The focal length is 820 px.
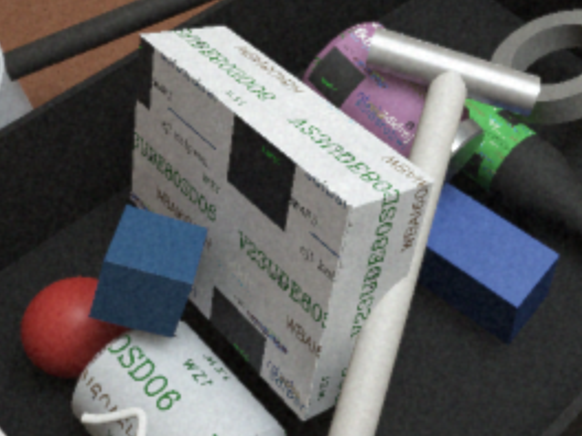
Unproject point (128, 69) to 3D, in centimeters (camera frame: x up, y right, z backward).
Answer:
(10.8, -11.4, -62.3)

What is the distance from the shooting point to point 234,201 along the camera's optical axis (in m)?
0.493

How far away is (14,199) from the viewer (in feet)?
2.086

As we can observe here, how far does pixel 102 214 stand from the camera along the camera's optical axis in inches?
27.28

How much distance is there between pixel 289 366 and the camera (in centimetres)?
49.0

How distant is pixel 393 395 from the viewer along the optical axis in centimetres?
57.9

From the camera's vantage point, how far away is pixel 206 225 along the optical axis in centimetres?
52.7

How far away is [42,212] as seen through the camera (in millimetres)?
663

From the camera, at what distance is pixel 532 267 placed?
550 mm

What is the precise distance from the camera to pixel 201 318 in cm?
63.1
